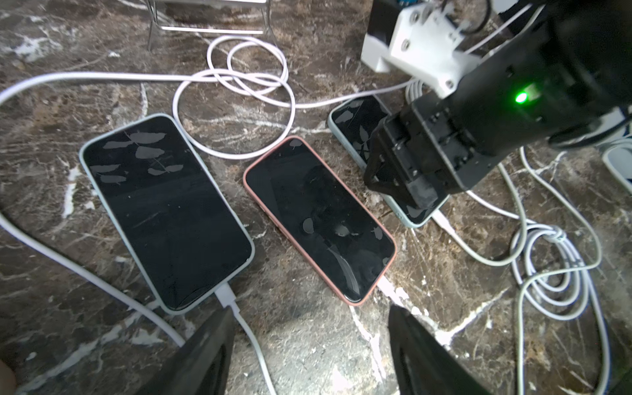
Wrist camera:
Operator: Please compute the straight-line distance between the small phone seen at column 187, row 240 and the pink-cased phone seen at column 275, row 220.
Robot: 7.0 centimeters
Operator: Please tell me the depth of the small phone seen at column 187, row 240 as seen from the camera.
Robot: 17.3 centimeters
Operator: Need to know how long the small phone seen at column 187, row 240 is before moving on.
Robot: 15.0 centimeters
